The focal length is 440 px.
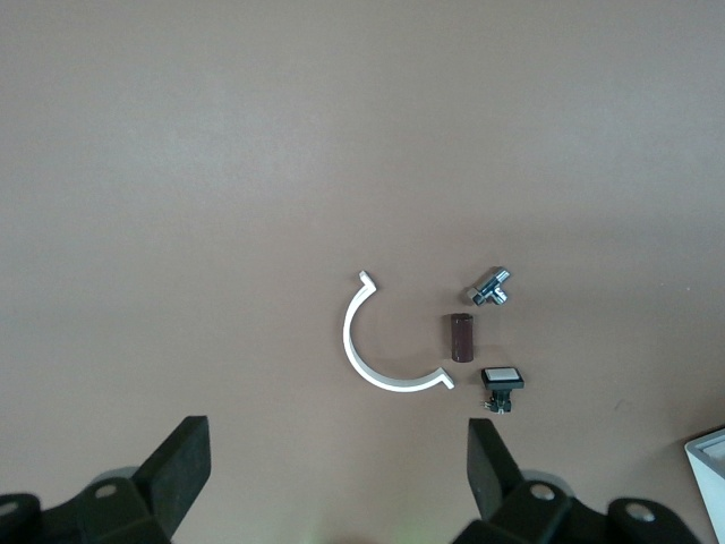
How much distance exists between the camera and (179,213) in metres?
0.579

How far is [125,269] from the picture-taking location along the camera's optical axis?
1.958 ft

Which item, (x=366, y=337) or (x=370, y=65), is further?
(x=366, y=337)

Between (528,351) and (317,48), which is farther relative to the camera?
(528,351)

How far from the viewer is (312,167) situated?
0.563m

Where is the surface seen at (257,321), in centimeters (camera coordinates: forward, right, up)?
(60.8, -15.0, -6.2)

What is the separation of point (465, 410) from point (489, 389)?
6.4 cm

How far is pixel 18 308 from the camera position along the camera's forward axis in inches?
24.07

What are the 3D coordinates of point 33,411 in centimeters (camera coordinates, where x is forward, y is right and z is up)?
(64.5, -49.3, -20.0)

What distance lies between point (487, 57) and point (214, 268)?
0.440 m

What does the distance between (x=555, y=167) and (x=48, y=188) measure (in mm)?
663

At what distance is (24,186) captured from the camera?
1.889 feet

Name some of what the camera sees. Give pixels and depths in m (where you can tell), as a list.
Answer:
- chrome fitting (491, 288): 0.576 m
- small brown block (460, 338): 0.582 m
- small white-capped switch (500, 381): 0.587 m
- white half-ring clip (366, 370)

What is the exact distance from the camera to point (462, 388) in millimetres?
623

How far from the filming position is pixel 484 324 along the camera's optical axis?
1.978ft

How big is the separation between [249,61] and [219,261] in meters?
0.256

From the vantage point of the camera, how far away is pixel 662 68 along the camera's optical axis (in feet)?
1.738

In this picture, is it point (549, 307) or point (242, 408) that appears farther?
point (242, 408)
